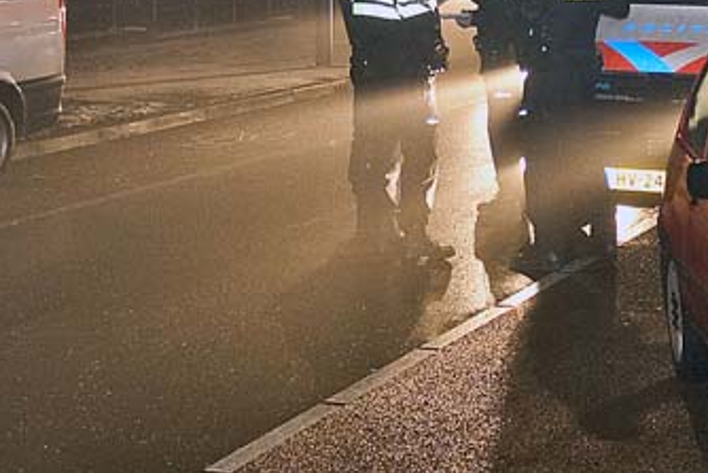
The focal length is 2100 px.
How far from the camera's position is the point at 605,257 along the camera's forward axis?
37.4 feet

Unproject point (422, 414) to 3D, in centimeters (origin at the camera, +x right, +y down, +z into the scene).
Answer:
(26, 68, 801)

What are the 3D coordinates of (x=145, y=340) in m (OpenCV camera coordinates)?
(-0.93, 0.46, 9.34)

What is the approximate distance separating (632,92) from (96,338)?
182 inches

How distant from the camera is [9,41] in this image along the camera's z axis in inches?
558

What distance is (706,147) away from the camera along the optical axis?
8.05m

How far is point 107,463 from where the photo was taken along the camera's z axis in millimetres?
7389

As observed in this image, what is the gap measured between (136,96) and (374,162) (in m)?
6.45

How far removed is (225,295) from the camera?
10.4 m

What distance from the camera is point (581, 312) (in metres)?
9.93

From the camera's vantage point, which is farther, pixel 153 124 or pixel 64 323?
pixel 153 124

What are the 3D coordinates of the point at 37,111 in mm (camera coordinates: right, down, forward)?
(-2195, -866, 14613)

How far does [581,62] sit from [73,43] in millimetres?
13494

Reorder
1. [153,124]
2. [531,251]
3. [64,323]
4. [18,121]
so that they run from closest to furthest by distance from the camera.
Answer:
[64,323], [531,251], [18,121], [153,124]

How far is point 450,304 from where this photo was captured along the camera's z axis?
10.2 meters

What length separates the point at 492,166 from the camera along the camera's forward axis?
49.7 ft

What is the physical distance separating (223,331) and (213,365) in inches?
27.2

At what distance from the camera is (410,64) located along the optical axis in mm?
13115

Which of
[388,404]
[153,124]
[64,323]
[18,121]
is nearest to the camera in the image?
[388,404]

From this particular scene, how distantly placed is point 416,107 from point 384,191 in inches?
23.9

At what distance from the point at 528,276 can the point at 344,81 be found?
11353 millimetres

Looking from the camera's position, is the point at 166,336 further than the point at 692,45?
No

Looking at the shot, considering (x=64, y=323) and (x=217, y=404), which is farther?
(x=64, y=323)
